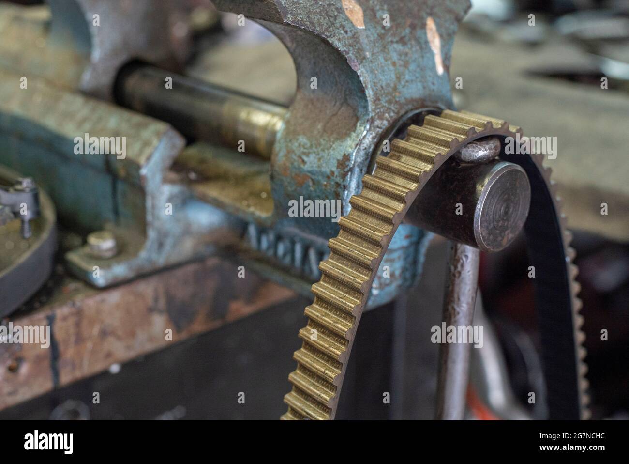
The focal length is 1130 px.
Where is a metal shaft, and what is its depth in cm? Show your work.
Pixel: (457, 319)
Edges: (448, 420), (465, 245)
Apparent span = √((465 - 448)² + (420 - 245)²) = 176 px
True span ≈ 7.9 cm
Depth = focal length × true span / apparent span = 1130 × 7.9 / 176 = 50.7 cm
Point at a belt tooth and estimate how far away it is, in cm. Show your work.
Pixel: (433, 135)
Edges: (408, 130), (461, 140)
Apparent span = √((461 - 408)² + (140 - 130)²) = 54 px
True span ≈ 2.2 cm
Depth = focal length × true span / apparent span = 1130 × 2.2 / 54 = 46.0 cm
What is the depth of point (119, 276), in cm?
55.5
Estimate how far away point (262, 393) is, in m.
0.68
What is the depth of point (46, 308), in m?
0.53
